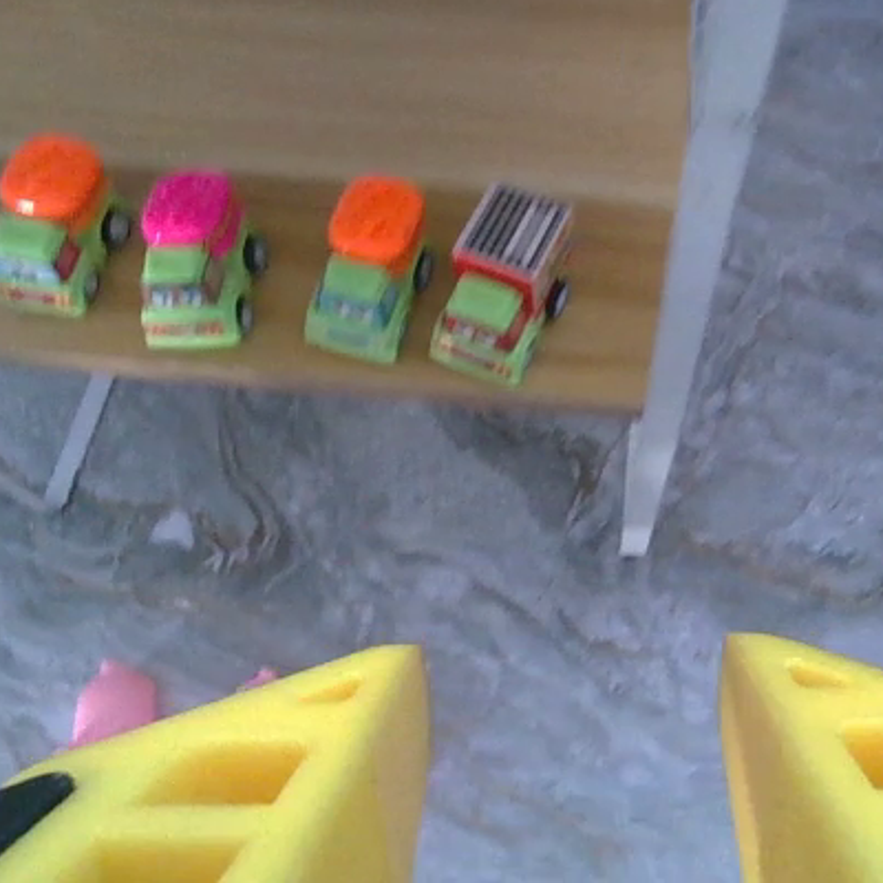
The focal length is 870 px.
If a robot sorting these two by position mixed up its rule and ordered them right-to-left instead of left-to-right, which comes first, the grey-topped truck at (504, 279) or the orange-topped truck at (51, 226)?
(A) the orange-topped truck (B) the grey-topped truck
B
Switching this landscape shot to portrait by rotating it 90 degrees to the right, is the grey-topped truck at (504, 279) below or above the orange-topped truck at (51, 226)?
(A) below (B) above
A
